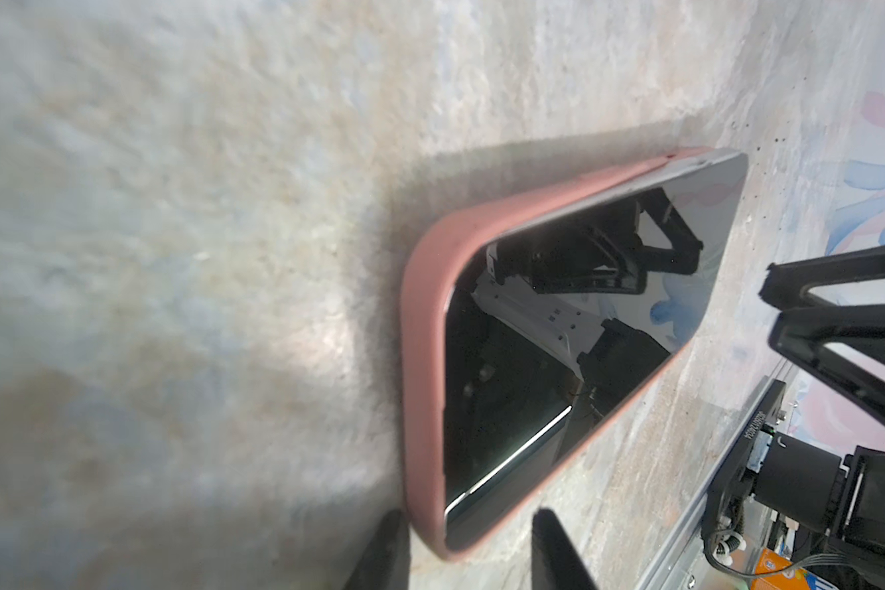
I need the distance from the fingertips to the pink phone case at (419,352). (Unit: cm) Roughly is fine. Write numbers in words.
four centimetres
